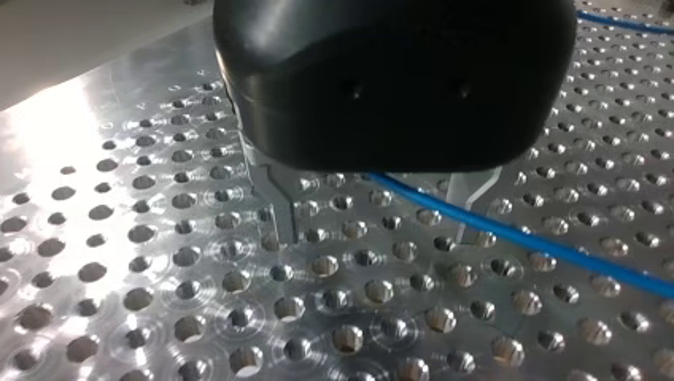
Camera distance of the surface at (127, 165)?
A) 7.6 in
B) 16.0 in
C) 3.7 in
A
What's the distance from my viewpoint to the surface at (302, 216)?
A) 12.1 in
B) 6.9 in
B
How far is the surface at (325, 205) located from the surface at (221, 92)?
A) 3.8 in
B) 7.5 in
A
